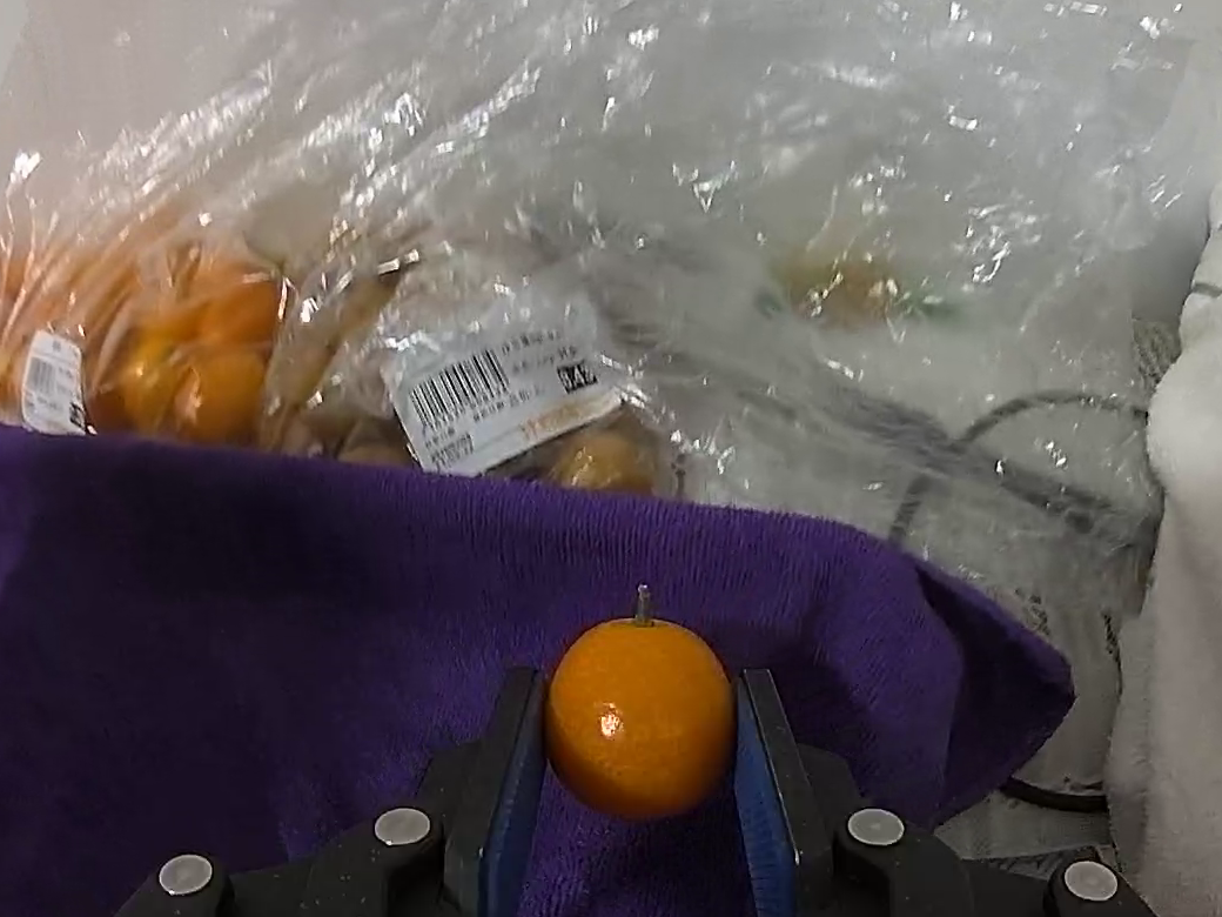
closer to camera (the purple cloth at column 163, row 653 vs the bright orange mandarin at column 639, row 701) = bright orange mandarin
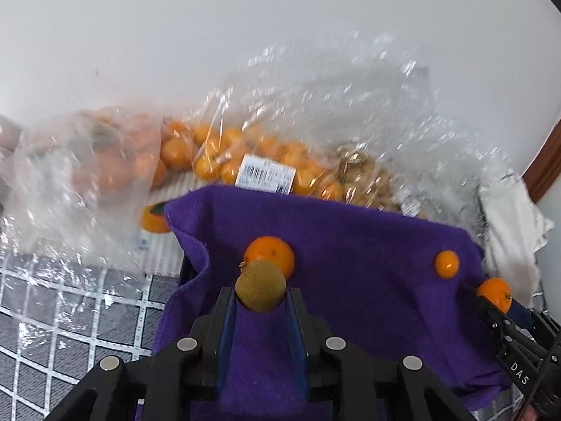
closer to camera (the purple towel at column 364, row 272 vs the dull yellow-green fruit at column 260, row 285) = dull yellow-green fruit
